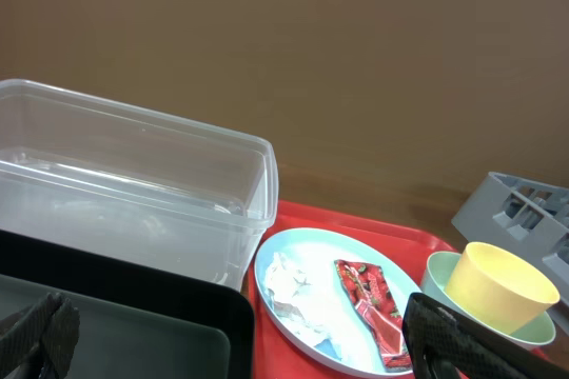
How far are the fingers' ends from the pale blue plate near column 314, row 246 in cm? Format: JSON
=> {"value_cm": 33.0}
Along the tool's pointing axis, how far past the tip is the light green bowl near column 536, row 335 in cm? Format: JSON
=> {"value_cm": 15.8}
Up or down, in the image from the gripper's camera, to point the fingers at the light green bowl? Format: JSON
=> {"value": "down"}
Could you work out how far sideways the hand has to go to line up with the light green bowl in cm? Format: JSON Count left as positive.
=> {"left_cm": -28.1}
